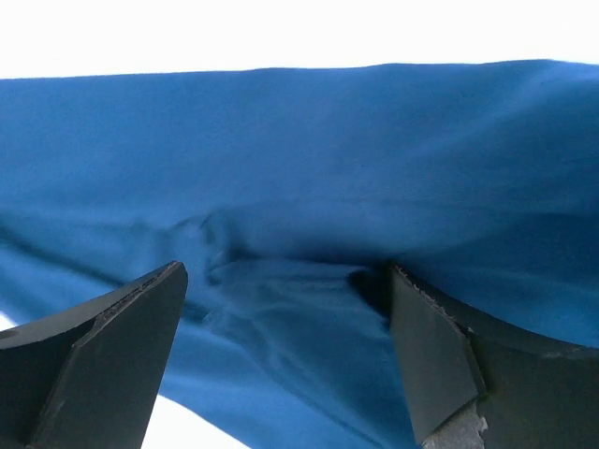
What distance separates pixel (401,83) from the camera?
That's 126 millimeters.
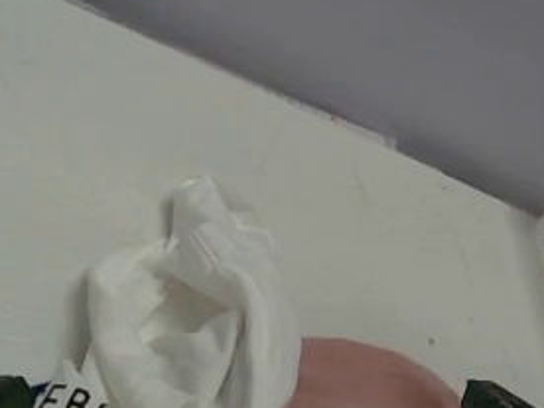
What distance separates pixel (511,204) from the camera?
That's 930 millimeters.
